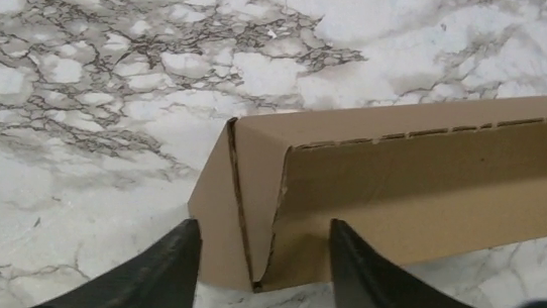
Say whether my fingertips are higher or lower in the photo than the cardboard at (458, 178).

lower

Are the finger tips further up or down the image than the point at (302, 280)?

up

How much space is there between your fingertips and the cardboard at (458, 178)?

3.9 inches

